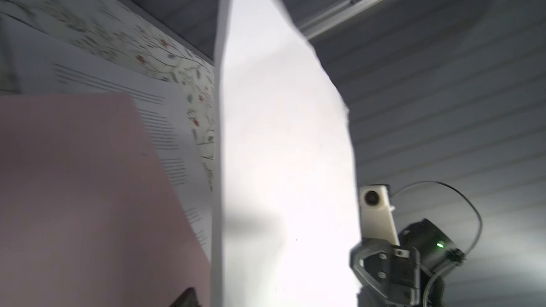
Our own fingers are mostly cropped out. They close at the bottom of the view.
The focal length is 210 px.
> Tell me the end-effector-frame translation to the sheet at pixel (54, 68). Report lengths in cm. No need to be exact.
23 centimetres left, then 9 centimetres up, then 18 centimetres forward
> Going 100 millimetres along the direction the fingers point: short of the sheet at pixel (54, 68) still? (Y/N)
Y
